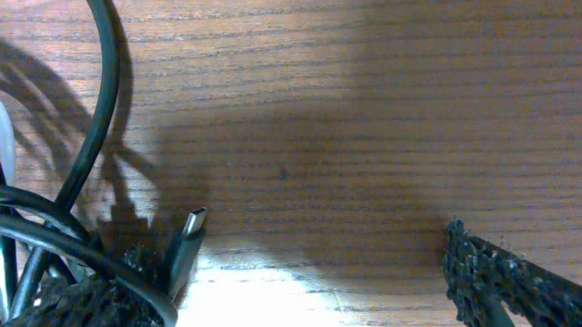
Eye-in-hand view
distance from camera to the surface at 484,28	88 millimeters
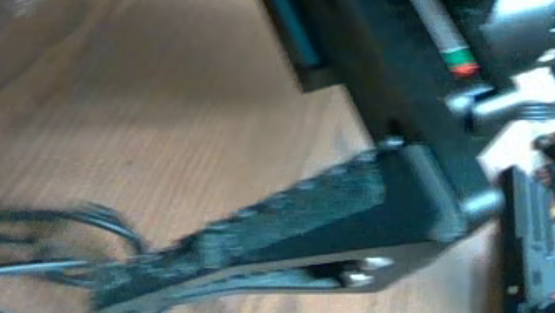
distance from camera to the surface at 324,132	443 millimeters
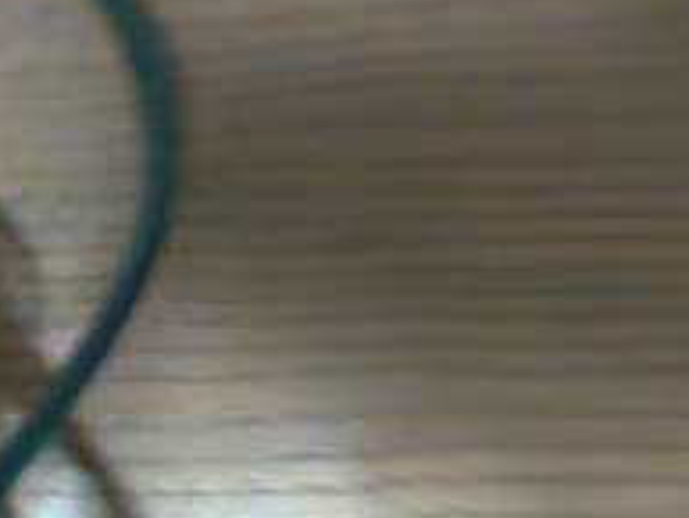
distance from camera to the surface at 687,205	173 millimeters
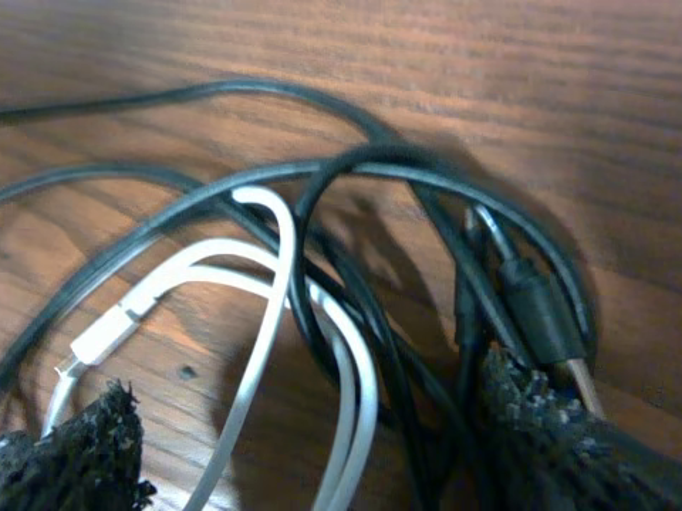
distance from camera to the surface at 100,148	150 millimeters
